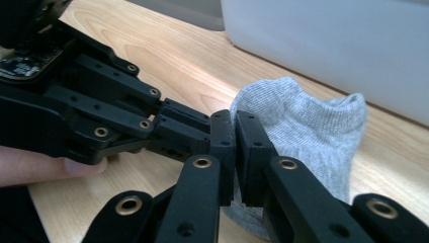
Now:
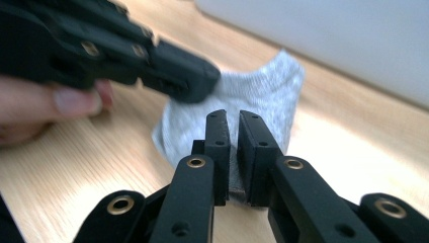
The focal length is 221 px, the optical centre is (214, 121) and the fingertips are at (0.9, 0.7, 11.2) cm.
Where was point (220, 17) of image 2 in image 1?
[254, 51]
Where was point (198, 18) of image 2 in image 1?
[231, 51]
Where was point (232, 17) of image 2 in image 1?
[267, 52]
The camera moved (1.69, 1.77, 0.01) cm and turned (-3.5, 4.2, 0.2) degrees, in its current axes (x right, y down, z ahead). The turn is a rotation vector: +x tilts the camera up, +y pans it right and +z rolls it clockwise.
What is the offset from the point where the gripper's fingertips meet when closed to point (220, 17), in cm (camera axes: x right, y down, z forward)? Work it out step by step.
Same point in image 1: (254, 51)
Lens distortion: small
With the camera's turn undone = (254, 51) rotated by (3.5, -4.2, -0.2) degrees = (238, 37)
Shift in y = 37 - 17 = 20 px
Pixels from centre = 37 - 121 = -84 px
Depth = (focal length * move down - pixels from centre * move ahead) / shift = (221 * 1.77 - (-84) * 0.01) / 20 = (391.17 - (-0.84)) / 20 = 392.01 / 20 = 19.6 cm
Right of the camera = (x - centre x) * depth / focal length = (220 - 214) * 19.6 / 221 = 0.5 cm
Down from the camera = (y - centre y) * depth / focal length = (17 - 121) * 19.6 / 221 = -9.2 cm
From the fingertips = (right, down, depth) - fingertips = (0.5, -9.2, 19.6) - (0.9, 0.7, 11.2) = (-0.4, -9.9, 8.4) cm
Between the fingers? no
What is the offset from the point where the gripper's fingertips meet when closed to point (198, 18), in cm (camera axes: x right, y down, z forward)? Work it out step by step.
Same point in image 1: (231, 51)
Lens distortion: small
With the camera's turn undone = (231, 51) rotated by (3.5, -4.2, -0.2) degrees = (215, 36)
Shift in y = 36 - 18 = 18 px
Pixels from centre = 36 - 121 = -85 px
Depth = (focal length * move down - pixels from centre * move ahead) / shift = (221 * 1.77 - (-85) * 0.01) / 18 = (391.17 - (-0.85)) / 18 = 392.02 / 18 = 21.8 cm
Right of the camera = (x - centre x) * depth / focal length = (198 - 214) * 21.8 / 221 = -1.6 cm
Down from the camera = (y - centre y) * depth / focal length = (18 - 121) * 21.8 / 221 = -10.2 cm
From the fingertips = (right, down, depth) - fingertips = (-1.6, -10.2, 21.8) - (0.9, 0.7, 11.2) = (-2.5, -10.9, 10.6) cm
Between the fingers? no
